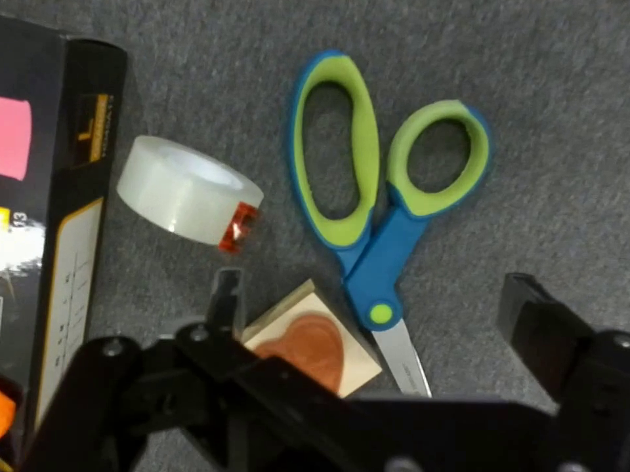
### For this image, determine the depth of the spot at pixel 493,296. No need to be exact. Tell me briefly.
About 0.23 m from the camera.

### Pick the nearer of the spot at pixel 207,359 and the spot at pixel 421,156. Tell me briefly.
The spot at pixel 207,359 is in front.

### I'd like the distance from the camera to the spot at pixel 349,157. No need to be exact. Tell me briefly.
It's roughly 0.21 m from the lens.

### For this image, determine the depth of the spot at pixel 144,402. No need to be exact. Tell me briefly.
About 0.11 m from the camera.

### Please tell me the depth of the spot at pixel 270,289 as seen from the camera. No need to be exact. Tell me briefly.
The spot at pixel 270,289 sits about 0.23 m away.

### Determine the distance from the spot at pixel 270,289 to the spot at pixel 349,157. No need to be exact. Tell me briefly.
About 0.07 m.

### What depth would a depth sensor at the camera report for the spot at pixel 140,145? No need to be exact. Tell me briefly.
The depth is 0.17 m.

